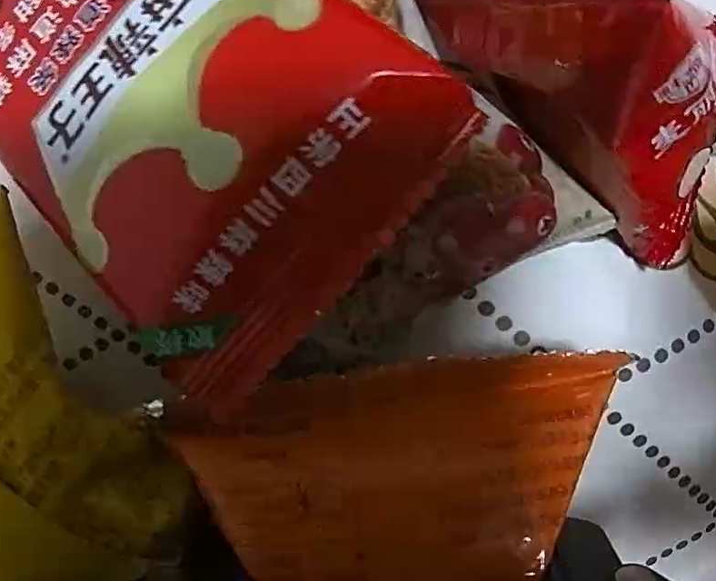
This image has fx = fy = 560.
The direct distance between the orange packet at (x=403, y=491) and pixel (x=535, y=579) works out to 3 centimetres.
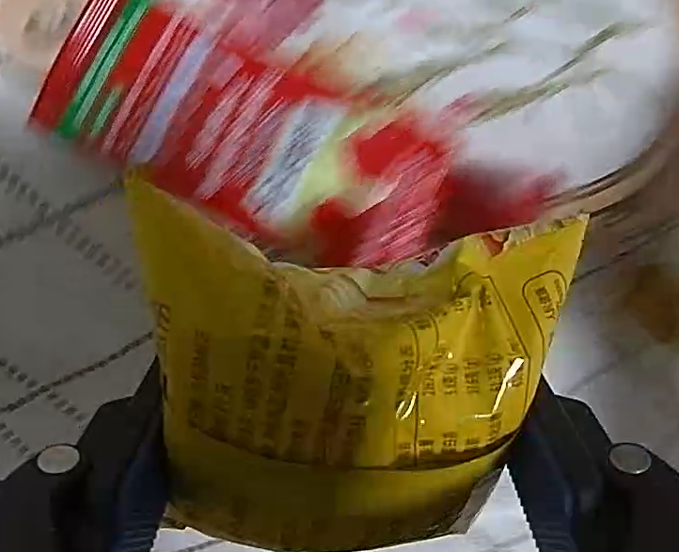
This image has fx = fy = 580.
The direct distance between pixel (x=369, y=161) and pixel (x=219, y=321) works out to 12 centimetres.
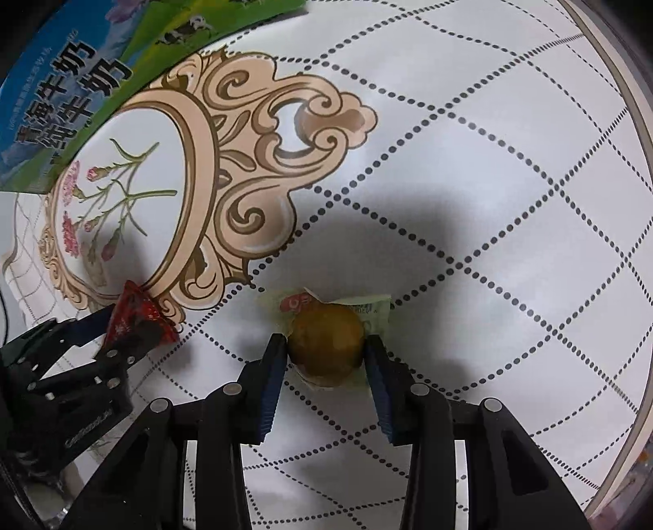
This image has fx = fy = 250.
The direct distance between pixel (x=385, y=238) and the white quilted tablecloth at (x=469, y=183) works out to 4 centimetres.
